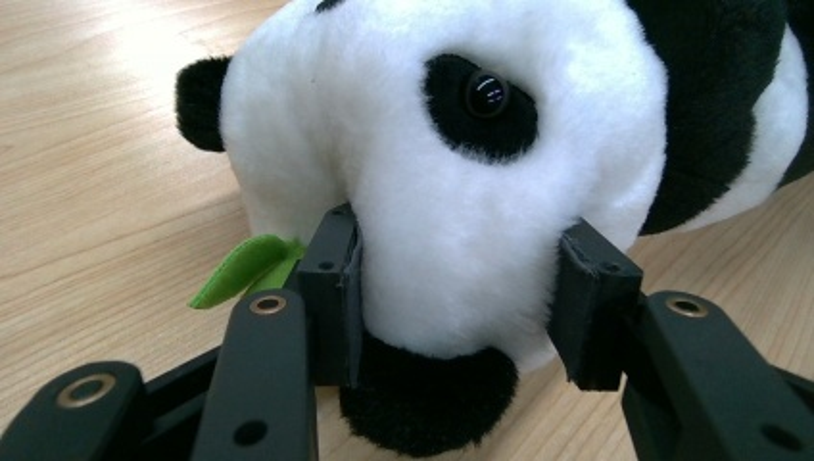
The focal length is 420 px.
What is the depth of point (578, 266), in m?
0.072
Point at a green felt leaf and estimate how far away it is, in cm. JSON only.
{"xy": [244, 266], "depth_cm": 10.7}
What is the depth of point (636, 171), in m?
0.087
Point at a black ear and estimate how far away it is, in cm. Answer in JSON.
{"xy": [198, 83], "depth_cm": 10.8}
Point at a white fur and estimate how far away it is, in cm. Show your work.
Position in the image: (306, 133)
Edge pixels: (240, 184), (655, 184)
Apparent span = 655 - 240 = 415 px
Actual span ≈ 10.2 cm
Depth = focal length * actual span / apparent span = 420 * 10.2 / 415 = 10.3 cm
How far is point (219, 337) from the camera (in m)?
0.137
